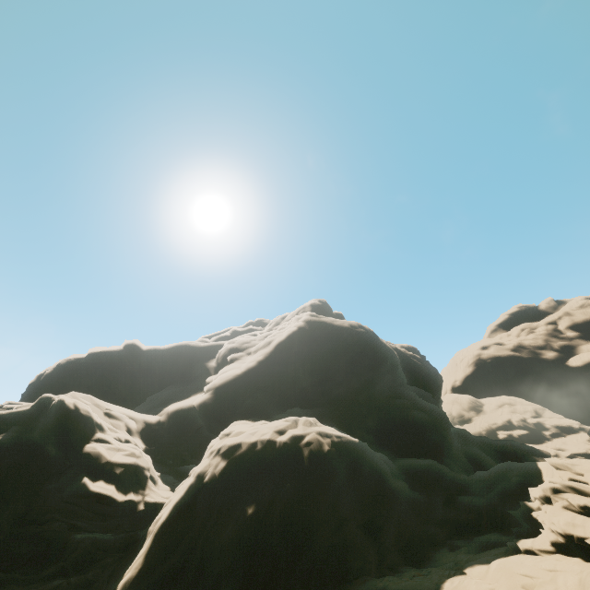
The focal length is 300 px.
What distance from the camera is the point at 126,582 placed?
11172 mm

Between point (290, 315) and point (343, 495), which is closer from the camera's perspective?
point (343, 495)

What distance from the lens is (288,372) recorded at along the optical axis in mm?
30141

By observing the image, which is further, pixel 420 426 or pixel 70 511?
pixel 420 426

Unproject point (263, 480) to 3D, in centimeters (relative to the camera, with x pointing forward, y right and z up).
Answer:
(1386, -149, -873)

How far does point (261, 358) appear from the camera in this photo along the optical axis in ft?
96.6

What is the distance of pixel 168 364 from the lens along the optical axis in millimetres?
39688

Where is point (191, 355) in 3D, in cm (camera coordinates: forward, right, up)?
(3962, -1393, -811)

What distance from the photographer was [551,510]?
11555mm

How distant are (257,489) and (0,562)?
10.7 metres

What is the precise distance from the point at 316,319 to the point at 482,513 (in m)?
23.1

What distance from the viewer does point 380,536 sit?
45.6 ft

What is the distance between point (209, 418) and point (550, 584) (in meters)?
19.9

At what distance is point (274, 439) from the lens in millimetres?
15758

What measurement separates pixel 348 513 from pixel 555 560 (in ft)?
24.8

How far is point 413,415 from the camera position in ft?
86.7

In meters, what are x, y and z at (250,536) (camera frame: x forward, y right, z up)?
(11.77, -1.78, -9.65)

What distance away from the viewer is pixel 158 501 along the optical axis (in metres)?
15.6

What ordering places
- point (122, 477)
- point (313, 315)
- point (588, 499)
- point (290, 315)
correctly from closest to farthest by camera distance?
point (588, 499)
point (122, 477)
point (313, 315)
point (290, 315)

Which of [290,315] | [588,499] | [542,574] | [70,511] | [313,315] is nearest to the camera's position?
[542,574]

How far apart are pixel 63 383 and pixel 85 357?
4.24 metres

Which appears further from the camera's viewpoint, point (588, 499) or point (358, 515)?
point (358, 515)

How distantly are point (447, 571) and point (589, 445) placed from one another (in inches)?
2595
